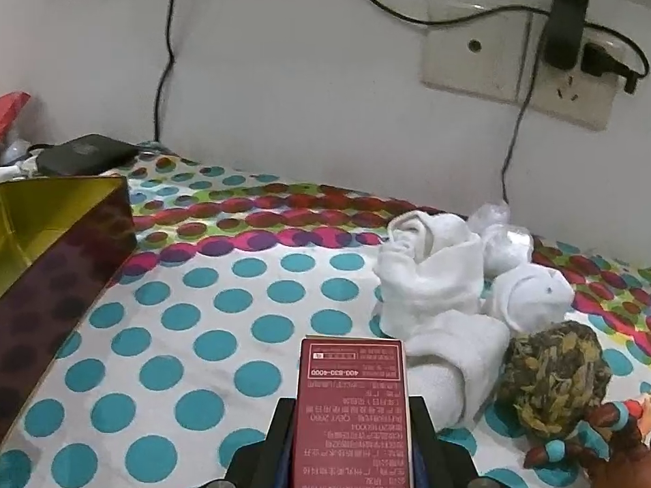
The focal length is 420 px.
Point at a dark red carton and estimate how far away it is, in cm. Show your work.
Pixel: (352, 454)
Edge pixels: (291, 455), (412, 455)
Apparent size = 412 − 291 = 121 px
Actual size ≈ 2.8 cm
Distance from the camera = focal length × actual size ÷ apparent size = 420 × 2.8 ÷ 121 = 9.7 cm
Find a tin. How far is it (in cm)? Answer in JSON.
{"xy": [31, 304], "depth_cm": 17.0}
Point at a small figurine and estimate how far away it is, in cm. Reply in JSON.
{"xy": [624, 454], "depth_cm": 13.3}
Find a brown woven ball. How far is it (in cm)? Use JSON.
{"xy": [553, 379], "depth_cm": 16.0}
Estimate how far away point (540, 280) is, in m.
0.211
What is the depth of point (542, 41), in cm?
26.9
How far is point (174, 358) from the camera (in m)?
0.207
